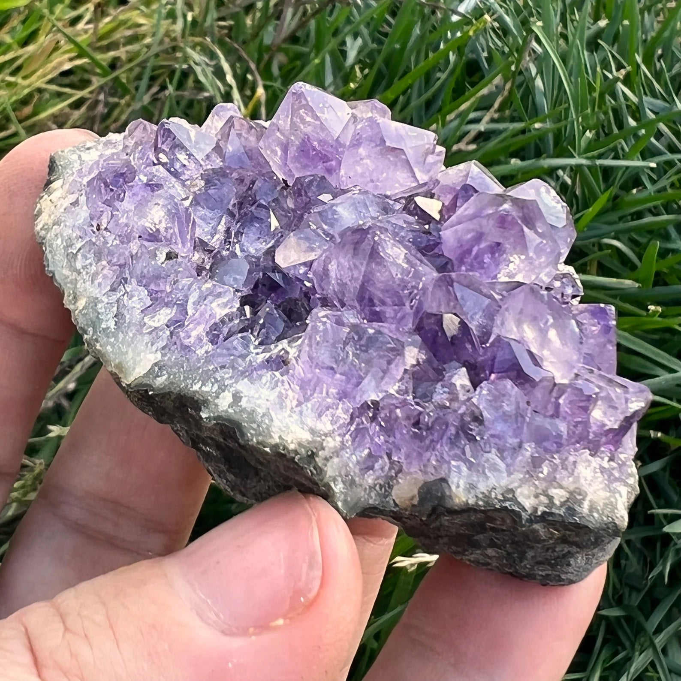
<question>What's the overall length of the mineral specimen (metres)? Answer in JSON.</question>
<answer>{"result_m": 0.074}</answer>
